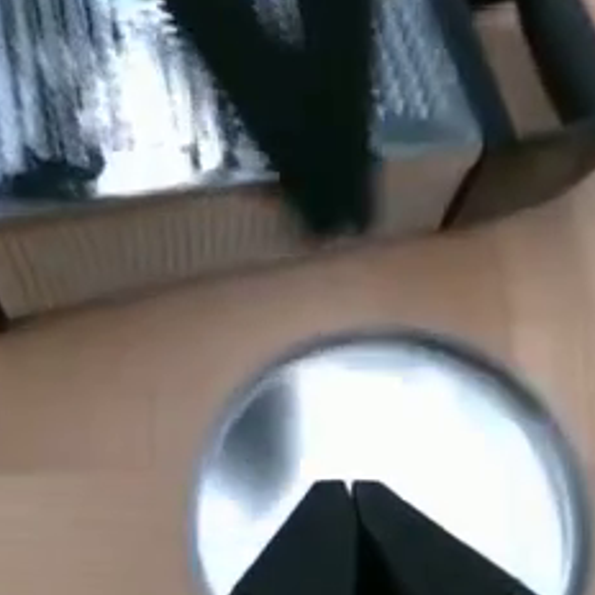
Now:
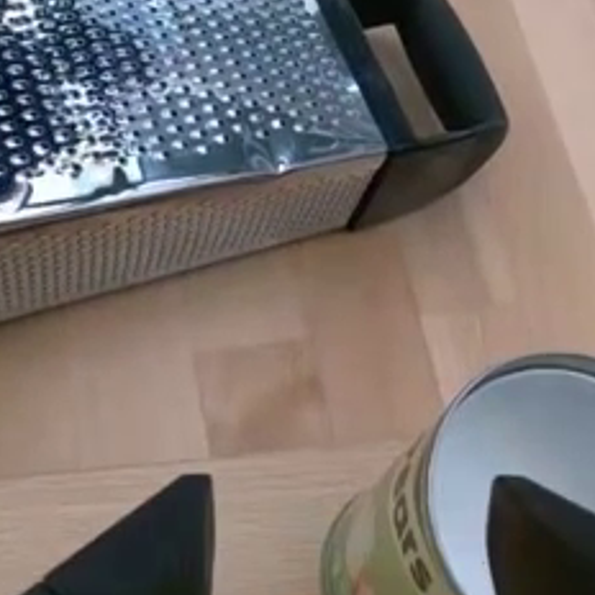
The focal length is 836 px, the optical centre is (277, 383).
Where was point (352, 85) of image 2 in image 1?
[450, 75]
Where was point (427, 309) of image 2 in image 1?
[521, 322]
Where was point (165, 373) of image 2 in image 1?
[226, 372]
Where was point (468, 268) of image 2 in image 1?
[573, 279]
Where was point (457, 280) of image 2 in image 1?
[560, 292]
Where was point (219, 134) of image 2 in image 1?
hidden
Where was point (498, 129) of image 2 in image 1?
out of view
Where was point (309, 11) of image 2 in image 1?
out of view
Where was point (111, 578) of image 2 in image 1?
on the gripper
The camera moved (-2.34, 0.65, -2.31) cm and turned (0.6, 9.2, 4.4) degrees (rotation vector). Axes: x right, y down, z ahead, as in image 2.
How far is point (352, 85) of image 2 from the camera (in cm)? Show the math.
Match in image 1: (450, 75)
Lens distortion: small
Without the rotation = (450, 75) rotated by (-0.6, -9.2, -4.4) degrees = (290, 83)
Parallax in x = 290 - 352 = -62 px
Pixels from centre = 290 - 277 = 13 px
Depth = (focal length × move right - pixels from centre × move ahead) / parallax = (836 × (-2.34) - 13 × (-2.31)) / (-62) = (-1956.24 - (-30.03)) / (-62) = -1926.21 / (-62) = 31.1 cm
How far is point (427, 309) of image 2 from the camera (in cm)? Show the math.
Match in image 1: (521, 322)
Lens distortion: small
Without the rotation = (521, 322) rotated by (-0.6, -9.2, -4.4) degrees = (376, 320)
Parallax in x = 376 - 427 = -51 px
Pixels from centre = 376 - 277 = 99 px
Depth = (focal length × move right - pixels from centre × move ahead) / parallax = (836 × (-2.34) - 99 × (-2.31)) / (-51) = (-1956.24 - (-228.69)) / (-51) = -1727.55 / (-51) = 33.9 cm
